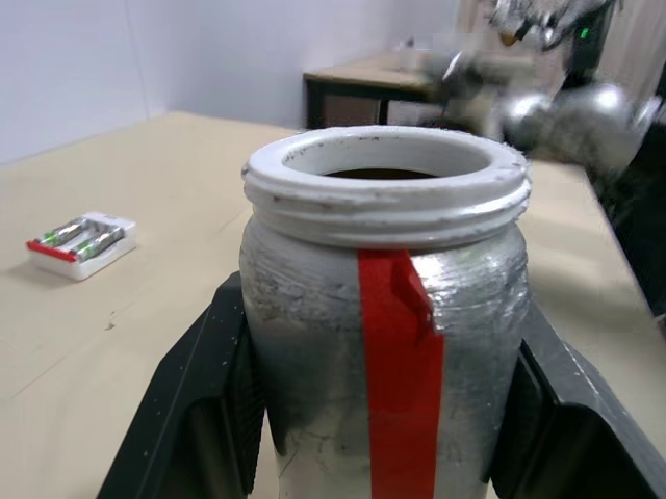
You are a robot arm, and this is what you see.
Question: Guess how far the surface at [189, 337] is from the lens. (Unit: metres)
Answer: 0.068 meters

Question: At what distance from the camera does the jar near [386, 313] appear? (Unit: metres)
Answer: 0.055 meters

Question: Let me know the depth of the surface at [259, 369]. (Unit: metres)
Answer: 0.070 meters

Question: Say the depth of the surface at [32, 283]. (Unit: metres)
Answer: 0.341 meters

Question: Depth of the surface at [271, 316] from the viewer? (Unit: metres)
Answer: 0.061 meters

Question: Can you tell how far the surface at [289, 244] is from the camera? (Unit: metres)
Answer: 0.059 meters

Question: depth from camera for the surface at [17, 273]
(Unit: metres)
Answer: 0.350 meters

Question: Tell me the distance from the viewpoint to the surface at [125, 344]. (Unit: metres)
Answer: 0.282 meters

